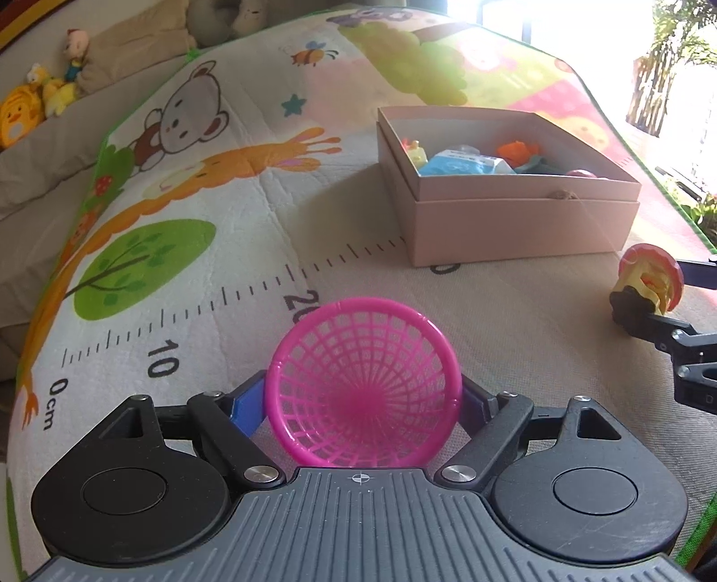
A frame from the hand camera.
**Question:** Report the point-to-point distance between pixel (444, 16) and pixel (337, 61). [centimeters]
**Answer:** Roughly 24.9 cm.

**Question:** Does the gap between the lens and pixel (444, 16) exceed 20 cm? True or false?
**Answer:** True.

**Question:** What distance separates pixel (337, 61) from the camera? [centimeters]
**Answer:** Roughly 46.9 cm.

